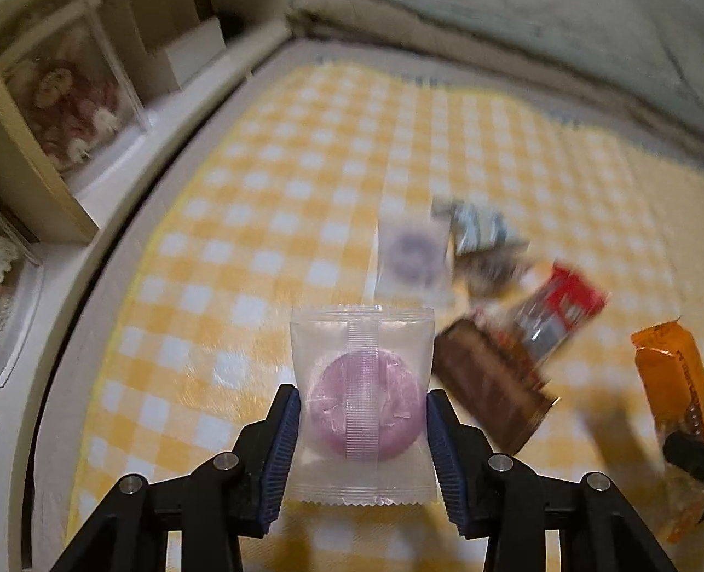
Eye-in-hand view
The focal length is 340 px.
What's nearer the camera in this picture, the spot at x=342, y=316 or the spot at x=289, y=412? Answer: spot at x=289, y=412
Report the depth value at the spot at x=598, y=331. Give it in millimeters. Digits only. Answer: 215
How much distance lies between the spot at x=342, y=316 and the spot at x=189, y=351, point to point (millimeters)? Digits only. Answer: 116
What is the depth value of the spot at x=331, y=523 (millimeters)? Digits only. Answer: 145
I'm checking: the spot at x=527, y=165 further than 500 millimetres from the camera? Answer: no
